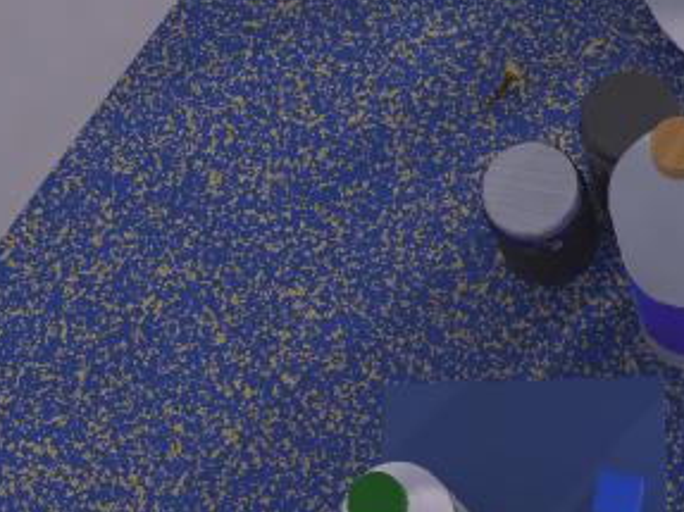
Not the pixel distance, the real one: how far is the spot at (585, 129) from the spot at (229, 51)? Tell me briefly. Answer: About 346 millimeters apart.
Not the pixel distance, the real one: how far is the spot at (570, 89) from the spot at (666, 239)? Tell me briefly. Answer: About 335 millimeters apart.
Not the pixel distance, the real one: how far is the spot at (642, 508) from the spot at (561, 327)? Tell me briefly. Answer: About 192 millimeters apart.
